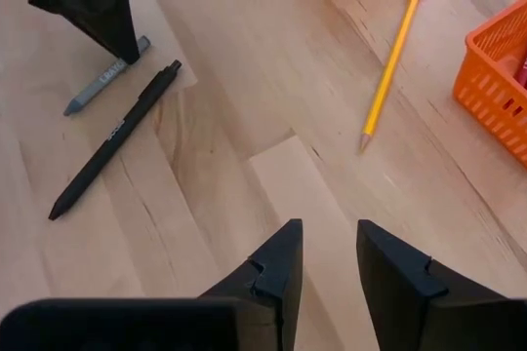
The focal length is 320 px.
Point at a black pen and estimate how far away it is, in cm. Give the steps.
Pixel: (163, 79)
Edge pixels: (51, 219), (178, 60)
Size in the image = √((178 - 51)² + (219 - 60)²) = 203 px
Real size ≈ 14.5 cm
Distance = focal length · real size / size in the image = 320 · 14.5 / 203 = 22.9 cm
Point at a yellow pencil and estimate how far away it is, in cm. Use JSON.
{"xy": [386, 78], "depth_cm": 25.1}
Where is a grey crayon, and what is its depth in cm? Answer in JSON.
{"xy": [111, 73], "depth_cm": 25.1}
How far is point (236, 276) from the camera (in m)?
0.07
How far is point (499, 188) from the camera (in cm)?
22.6
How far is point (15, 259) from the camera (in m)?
0.20
